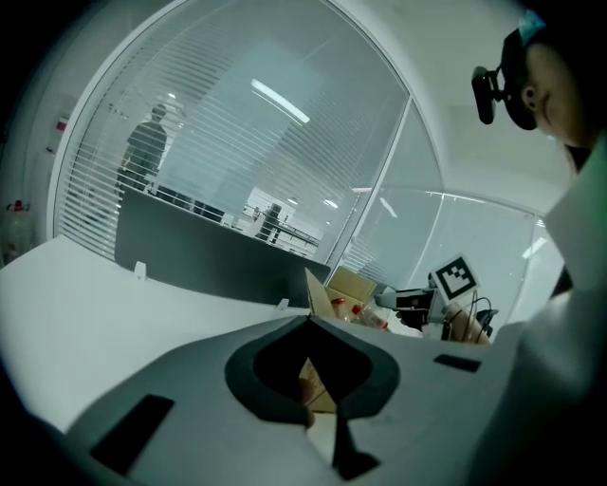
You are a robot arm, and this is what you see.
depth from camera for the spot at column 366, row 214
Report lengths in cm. 69.6 centimetres
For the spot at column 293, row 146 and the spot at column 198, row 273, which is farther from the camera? The spot at column 293, row 146
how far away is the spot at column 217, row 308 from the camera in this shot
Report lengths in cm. 39.7 centimetres
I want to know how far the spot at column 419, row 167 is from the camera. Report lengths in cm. 90.9 centimetres
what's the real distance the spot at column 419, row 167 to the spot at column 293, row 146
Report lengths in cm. 110.1 centimetres
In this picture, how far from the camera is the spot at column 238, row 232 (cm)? 41.9 centimetres
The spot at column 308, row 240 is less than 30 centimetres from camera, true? No
